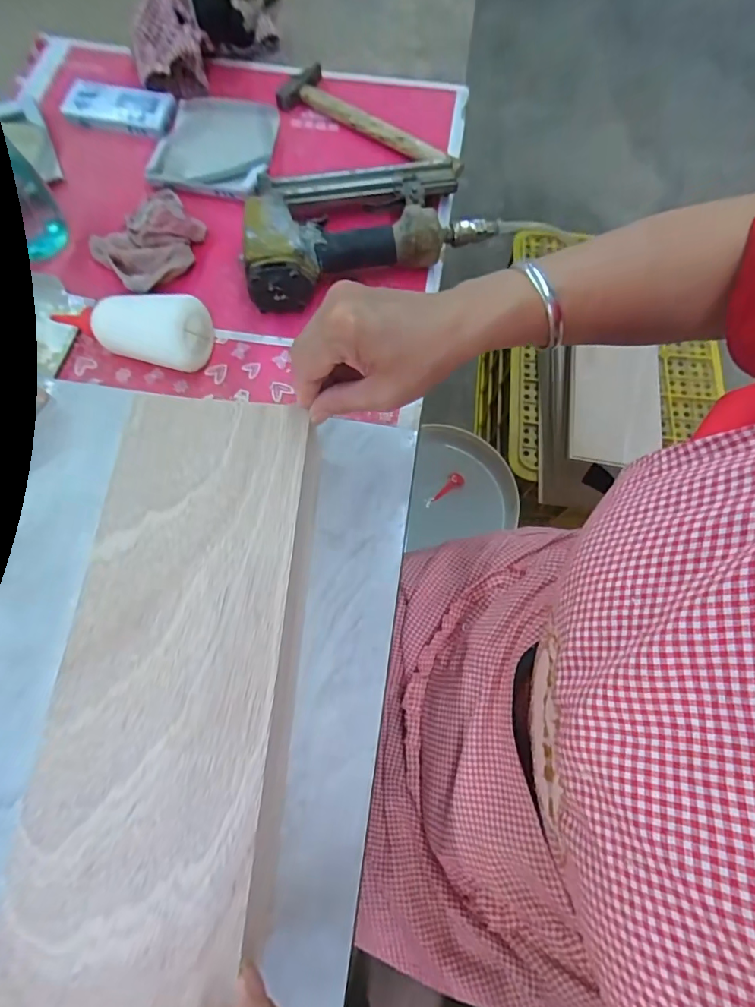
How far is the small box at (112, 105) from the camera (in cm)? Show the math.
Endpoints: (63, 100), (174, 117)
True span ≈ 13.4 cm
Span in the image = √((174 - 63)² + (117 - 100)²) = 112 px
Focal length ≈ 480 px
Distance from the camera = focal length × true span / span in the image = 480 × 13.4 / 112 = 57.4 cm
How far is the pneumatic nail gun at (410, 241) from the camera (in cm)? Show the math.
Endpoints: (242, 248), (496, 225)
True span ≈ 26.3 cm
Span in the image = √((496 - 242)² + (248 - 225)²) = 255 px
Distance from the camera = focal length × true span / span in the image = 480 × 26.3 / 255 = 49.5 cm
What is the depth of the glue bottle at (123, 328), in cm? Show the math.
Endpoints: (52, 315), (211, 354)
True span ≈ 15.2 cm
Span in the image = √((211 - 52)² + (354 - 315)²) = 164 px
Distance from the camera = focal length × true span / span in the image = 480 × 15.2 / 164 = 44.5 cm
